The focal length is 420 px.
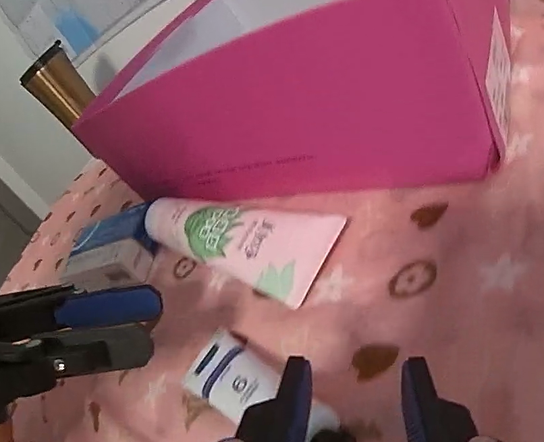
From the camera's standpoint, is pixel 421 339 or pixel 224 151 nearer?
pixel 421 339

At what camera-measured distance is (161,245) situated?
312 millimetres

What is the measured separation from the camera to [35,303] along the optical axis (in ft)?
0.655

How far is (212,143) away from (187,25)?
0.728 ft

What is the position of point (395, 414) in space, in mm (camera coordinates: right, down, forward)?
(42, 68, 130)

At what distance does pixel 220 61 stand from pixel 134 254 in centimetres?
16.0

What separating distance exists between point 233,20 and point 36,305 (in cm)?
37.2

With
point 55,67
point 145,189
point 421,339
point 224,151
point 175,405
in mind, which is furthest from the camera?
point 55,67

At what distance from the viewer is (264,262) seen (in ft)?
0.687

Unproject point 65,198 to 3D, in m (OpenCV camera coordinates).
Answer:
(-0.314, -0.040, 0.575)

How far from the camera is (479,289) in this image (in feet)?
0.478

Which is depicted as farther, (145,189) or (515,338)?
(145,189)

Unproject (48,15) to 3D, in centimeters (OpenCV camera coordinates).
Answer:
(-43.6, -38.6, 62.8)

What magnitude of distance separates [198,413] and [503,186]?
181 millimetres

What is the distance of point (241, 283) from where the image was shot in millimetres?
231

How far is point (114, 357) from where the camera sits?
15.0 cm

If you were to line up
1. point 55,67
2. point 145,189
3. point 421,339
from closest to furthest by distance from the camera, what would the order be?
point 421,339, point 145,189, point 55,67

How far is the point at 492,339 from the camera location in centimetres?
12.8

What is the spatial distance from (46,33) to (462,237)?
828 millimetres

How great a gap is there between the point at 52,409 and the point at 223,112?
0.800ft

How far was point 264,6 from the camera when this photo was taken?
0.417 m

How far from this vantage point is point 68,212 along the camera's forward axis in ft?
1.740
